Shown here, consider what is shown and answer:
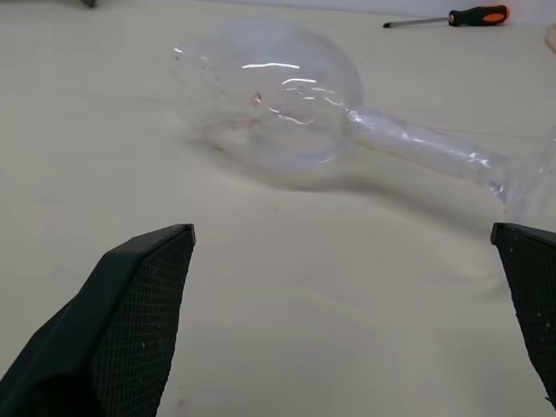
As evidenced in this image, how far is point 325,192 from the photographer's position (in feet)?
0.70

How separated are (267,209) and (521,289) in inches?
5.15

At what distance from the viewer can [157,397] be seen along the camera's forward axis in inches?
3.10

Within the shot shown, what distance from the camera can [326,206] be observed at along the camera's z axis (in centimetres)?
20.7

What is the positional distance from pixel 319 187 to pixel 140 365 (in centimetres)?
15.5

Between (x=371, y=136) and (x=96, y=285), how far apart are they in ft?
0.55

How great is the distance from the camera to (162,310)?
82mm

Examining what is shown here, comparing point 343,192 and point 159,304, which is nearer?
point 159,304

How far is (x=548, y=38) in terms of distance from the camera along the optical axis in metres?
0.47

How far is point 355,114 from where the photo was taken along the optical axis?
0.726 feet

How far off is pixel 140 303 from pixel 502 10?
59.4cm

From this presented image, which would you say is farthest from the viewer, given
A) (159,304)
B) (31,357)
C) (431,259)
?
(431,259)

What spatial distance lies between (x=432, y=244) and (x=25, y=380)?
0.16 m

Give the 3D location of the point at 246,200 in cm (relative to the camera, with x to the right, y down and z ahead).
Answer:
(-1.5, -0.4, 21.0)

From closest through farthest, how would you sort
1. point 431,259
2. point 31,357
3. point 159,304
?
point 31,357
point 159,304
point 431,259

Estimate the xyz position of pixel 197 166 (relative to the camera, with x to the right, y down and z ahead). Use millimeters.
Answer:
(-40, -22, 227)

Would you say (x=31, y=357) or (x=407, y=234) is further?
(x=407, y=234)

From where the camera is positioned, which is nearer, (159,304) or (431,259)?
(159,304)

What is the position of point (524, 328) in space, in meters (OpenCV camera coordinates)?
(0.049, 0.024, 0.086)

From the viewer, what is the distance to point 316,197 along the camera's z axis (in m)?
0.21

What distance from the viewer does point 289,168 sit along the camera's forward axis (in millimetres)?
226

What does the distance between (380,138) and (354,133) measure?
0.046 feet

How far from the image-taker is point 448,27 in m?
0.52
